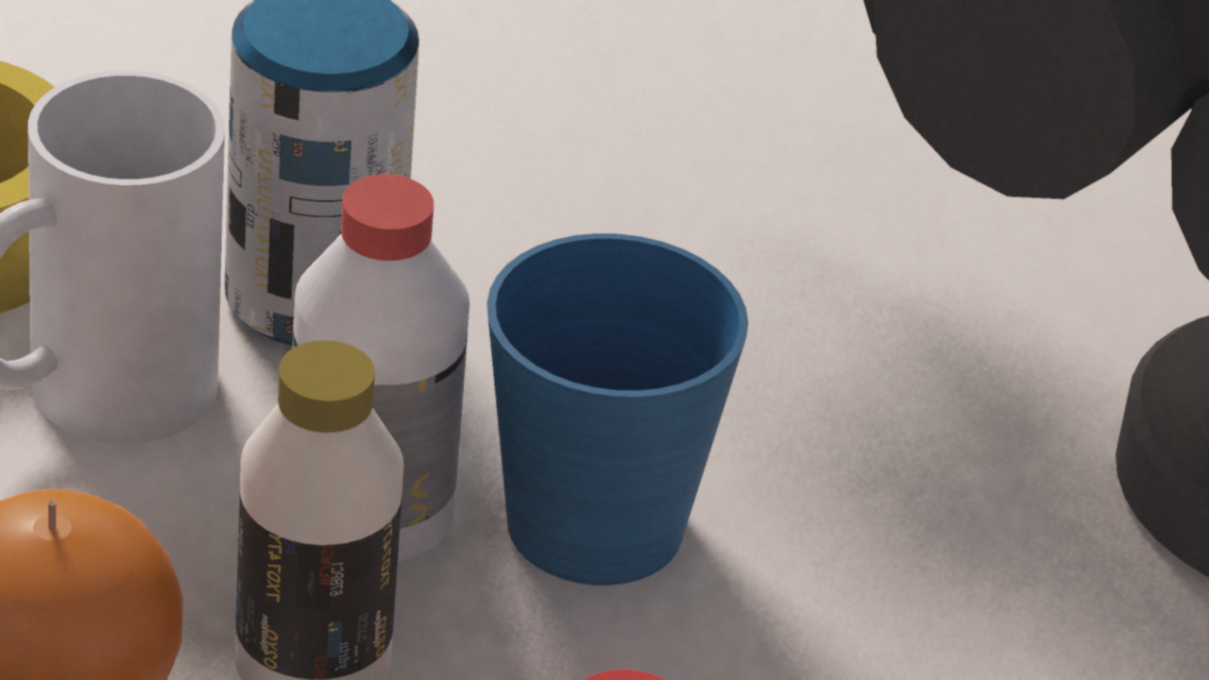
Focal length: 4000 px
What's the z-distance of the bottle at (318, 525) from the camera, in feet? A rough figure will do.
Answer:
about 4 ft
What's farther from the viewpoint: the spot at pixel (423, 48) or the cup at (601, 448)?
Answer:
the spot at pixel (423, 48)
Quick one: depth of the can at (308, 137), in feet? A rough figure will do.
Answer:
about 5 ft
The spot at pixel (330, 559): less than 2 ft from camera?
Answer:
no
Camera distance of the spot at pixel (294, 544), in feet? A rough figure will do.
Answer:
about 4 ft
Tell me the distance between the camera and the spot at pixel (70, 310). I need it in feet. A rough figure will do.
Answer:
about 5 ft
